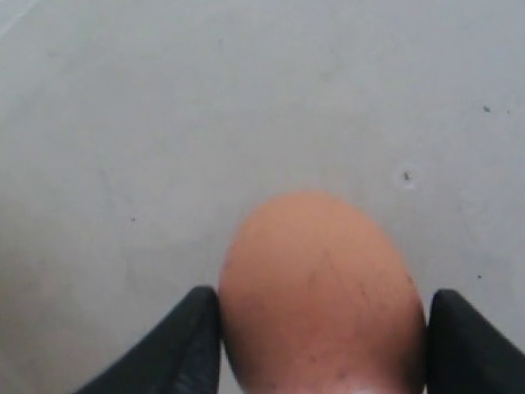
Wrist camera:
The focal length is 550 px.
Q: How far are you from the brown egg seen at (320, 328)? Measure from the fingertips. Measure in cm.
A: About 1.6 cm.
